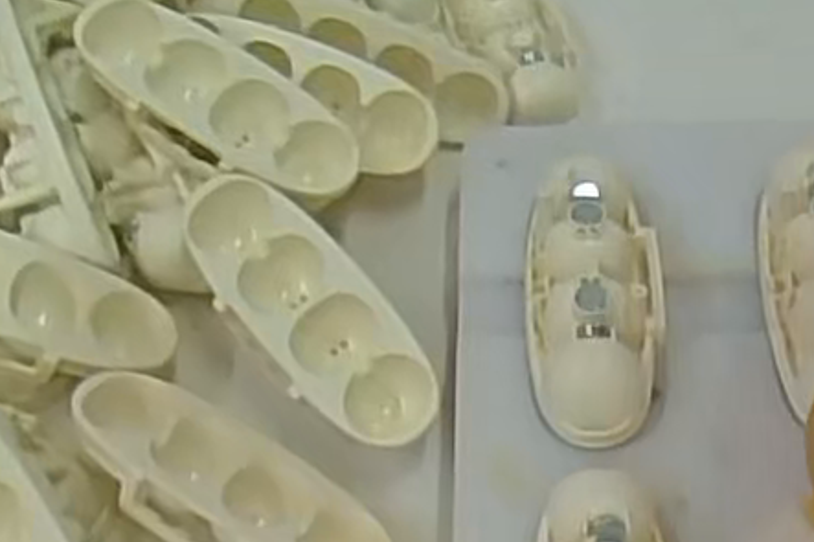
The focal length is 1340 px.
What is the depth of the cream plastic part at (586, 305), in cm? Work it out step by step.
Endpoints: (595, 160), (595, 453)
Physical span ≈ 5.5 cm
Span in pixels = 453 - 160 = 293 px
Distance = focal length · physical span / span in pixels = 1340 · 5.5 / 293 = 25.2 cm
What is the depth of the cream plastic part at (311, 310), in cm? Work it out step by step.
Endpoints: (201, 184), (419, 441)
Physical span ≈ 6.5 cm
Span in pixels = √((419 - 201)² + (441 - 184)²) = 337 px
Distance = focal length · physical span / span in pixels = 1340 · 6.5 / 337 = 25.8 cm
